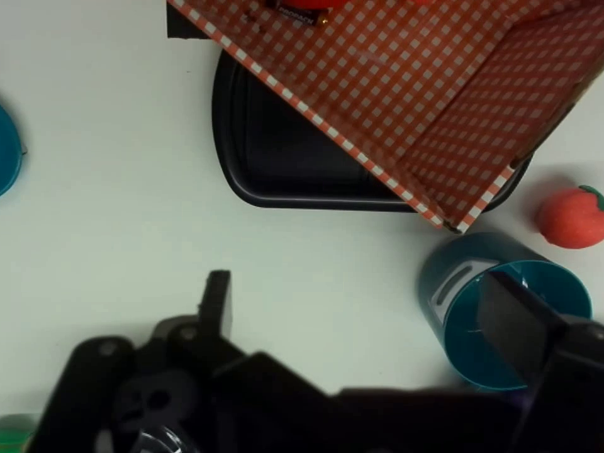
[request] Of the two, the teal pot at (464, 253) and the point at (414, 287), which one is farther back?
[reply] the point at (414, 287)
[request] The point at (391, 64) — depth?
[reply] 353 mm
[request] From this vantage point, how far off is the point at (603, 132)?
[reply] 414 mm
[request] Using depth, how far is the point at (603, 132) from the teal pot at (464, 253)?
[reply] 162 mm
[request] Estimate the distance from the camera to the point at (29, 414).
[reply] 464 mm
[request] What distance is the point at (85, 151) from the camera at?
[reply] 387 mm
[request] How far is the point at (85, 151) away from the point at (414, 287)?
[reply] 326 mm
